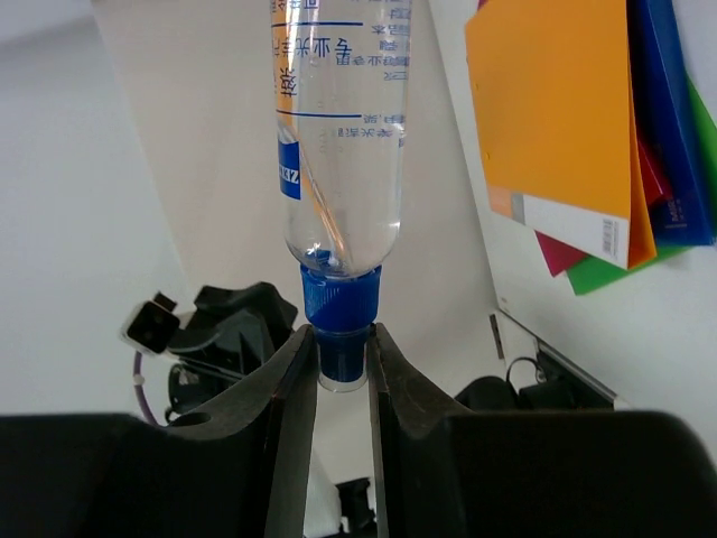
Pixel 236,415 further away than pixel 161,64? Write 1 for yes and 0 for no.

0

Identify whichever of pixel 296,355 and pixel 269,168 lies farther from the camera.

That's pixel 269,168.

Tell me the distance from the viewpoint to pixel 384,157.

Looks like 10.8 centimeters.

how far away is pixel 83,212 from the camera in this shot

About 85.0 centimeters from the camera.

